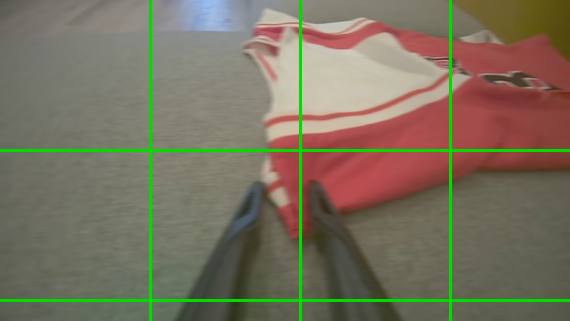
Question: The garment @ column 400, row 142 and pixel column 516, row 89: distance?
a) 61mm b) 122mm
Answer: b

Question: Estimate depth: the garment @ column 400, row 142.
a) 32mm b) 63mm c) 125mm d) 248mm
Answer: c

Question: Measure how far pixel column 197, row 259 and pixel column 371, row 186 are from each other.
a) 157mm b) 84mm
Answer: b

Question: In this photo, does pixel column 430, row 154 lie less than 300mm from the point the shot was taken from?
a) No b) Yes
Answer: b

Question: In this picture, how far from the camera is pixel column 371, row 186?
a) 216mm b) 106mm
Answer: b

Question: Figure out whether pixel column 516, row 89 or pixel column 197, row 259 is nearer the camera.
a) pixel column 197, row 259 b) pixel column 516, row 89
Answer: a

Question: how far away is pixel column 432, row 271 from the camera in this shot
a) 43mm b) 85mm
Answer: b

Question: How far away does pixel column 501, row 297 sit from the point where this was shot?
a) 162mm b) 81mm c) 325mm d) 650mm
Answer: b

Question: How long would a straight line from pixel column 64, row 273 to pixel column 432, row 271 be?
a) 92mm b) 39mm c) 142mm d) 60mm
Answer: c

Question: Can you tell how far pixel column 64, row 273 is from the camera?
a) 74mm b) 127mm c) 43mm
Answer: a

